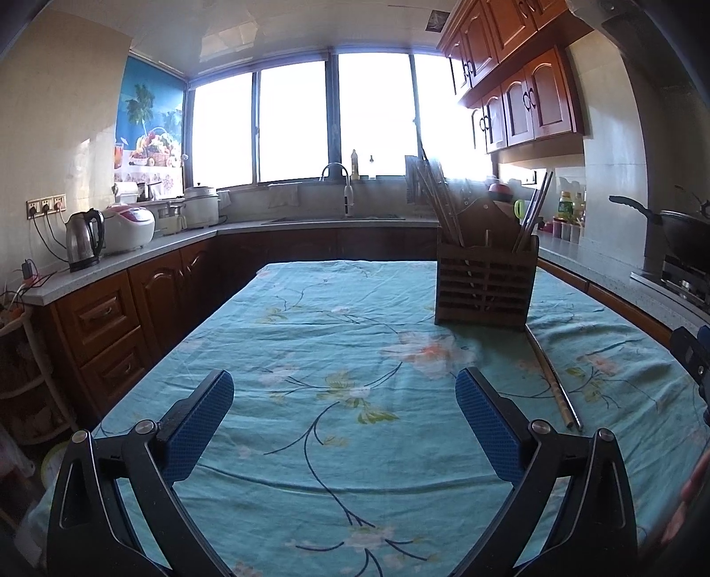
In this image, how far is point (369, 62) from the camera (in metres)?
1.677

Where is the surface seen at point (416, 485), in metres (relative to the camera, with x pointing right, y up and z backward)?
(0.050, -0.130, -0.146)

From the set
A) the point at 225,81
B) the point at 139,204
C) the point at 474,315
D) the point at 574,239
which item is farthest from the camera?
the point at 225,81

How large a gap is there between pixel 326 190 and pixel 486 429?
1.945 meters

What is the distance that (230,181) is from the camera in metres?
2.071

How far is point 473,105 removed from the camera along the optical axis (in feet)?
4.924

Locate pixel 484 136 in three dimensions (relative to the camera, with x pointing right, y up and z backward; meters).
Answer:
(0.966, 1.046, -1.457)

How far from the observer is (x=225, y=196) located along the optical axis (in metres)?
1.896

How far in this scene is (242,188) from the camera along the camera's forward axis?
1950 millimetres

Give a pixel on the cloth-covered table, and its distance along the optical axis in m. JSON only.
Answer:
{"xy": [311, 488], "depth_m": 0.148}

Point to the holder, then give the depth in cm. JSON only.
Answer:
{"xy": [484, 289], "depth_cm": 34.0}

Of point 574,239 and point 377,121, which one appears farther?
point 377,121

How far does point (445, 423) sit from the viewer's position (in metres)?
0.200

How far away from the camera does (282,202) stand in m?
1.911

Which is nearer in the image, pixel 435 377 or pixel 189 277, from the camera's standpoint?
pixel 435 377

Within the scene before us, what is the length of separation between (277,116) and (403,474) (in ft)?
7.920

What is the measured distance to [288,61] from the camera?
5.521 ft

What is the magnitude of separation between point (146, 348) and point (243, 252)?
0.784 m

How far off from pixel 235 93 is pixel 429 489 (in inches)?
106.03
